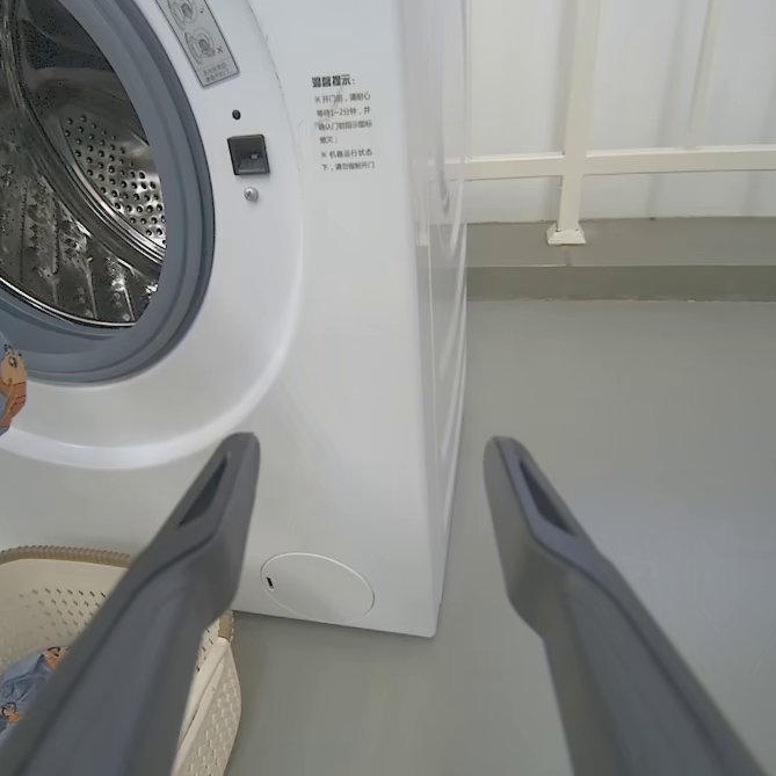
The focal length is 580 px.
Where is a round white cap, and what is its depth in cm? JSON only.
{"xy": [317, 587], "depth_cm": 51.2}
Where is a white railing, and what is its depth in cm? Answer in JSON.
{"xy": [770, 158], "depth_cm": 98.0}
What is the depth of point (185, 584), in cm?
7.3
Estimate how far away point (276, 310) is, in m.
0.376
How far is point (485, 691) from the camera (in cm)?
49.9
